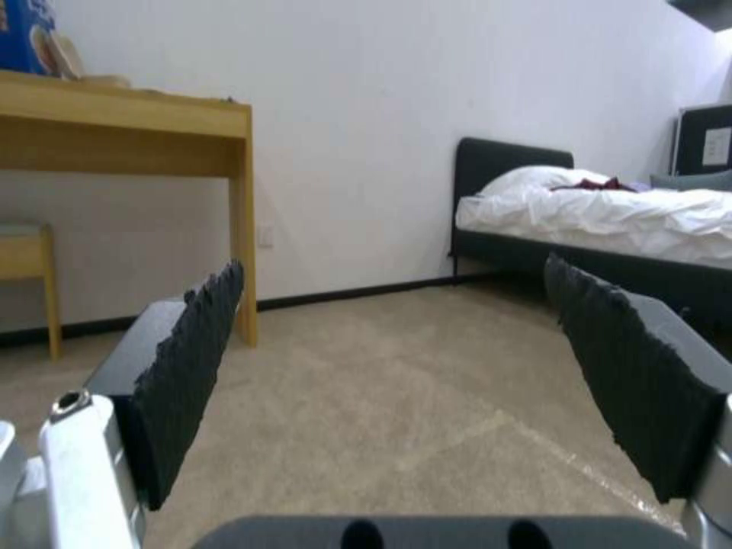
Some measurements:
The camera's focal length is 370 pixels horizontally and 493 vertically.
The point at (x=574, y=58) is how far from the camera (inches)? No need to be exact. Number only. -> 130
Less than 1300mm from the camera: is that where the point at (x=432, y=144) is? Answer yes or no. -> no
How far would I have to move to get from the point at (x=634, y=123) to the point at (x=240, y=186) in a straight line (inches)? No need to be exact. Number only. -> 166
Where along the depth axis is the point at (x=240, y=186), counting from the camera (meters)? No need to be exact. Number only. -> 1.67
